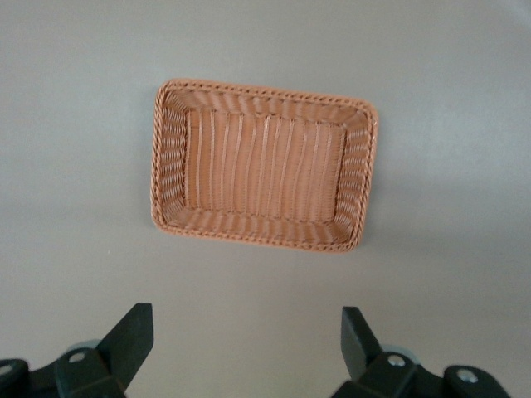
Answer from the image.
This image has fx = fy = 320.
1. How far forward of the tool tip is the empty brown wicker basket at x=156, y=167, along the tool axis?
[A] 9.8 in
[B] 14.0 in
[B] 14.0 in
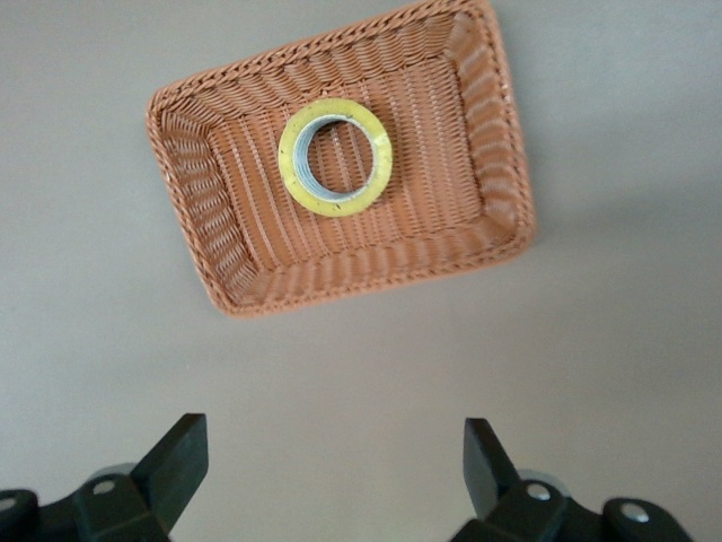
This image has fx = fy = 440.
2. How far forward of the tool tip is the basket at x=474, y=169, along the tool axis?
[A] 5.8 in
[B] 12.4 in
[B] 12.4 in
